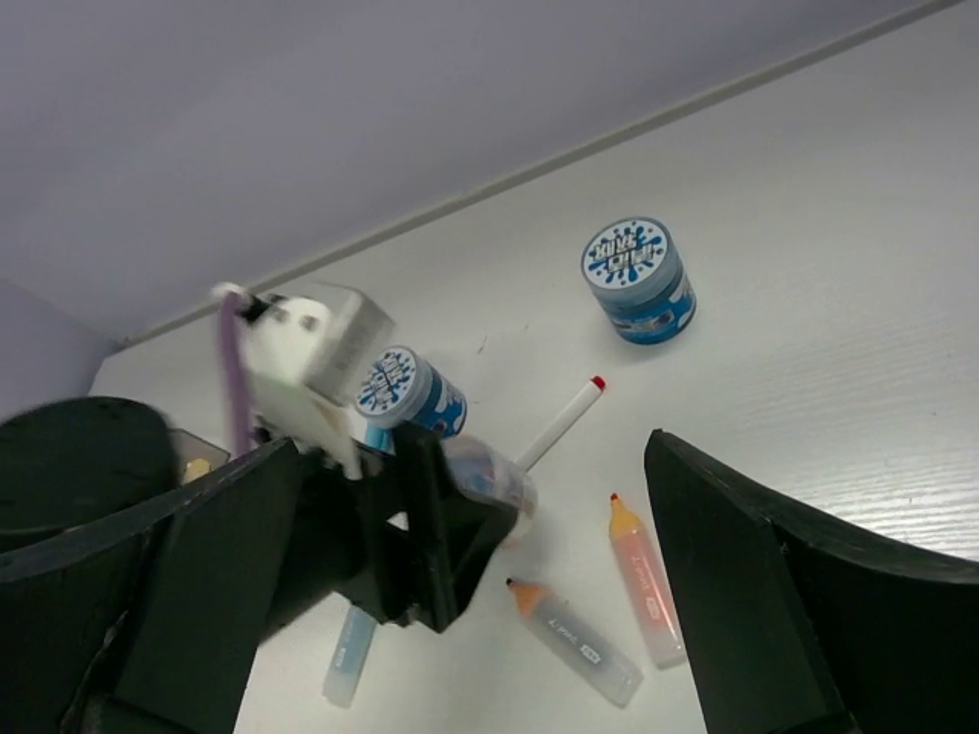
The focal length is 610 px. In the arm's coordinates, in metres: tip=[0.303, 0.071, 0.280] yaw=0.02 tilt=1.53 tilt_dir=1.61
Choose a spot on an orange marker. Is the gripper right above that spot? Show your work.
Orange marker: pixel (640, 565)
Spot straight below the gripper: (714, 655)
Offset right in the picture ≈ -0.031 m
Offset up in the picture ≈ 0.053 m
Picture right, in the arm's axes = (cos(yaw), sin(yaw)) = (cos(0.02), sin(0.02)) = (1.000, 0.020)
Picture up, in the arm's axes = (-sin(yaw), cos(yaw)) = (-0.020, 1.000)
Move = offset right × picture right + offset up × picture up = -0.031 × (1.000, 0.020) + 0.053 × (-0.020, 1.000) = (-0.032, 0.052) m
Target = tip + move = (0.303, 0.071) + (-0.032, 0.052) = (0.271, 0.123) m
Length of the move = √((-0.032)² + 0.052²) = 0.061 m
Lined up (within 0.02 m)? 0.061 ≥ 0.02, so no
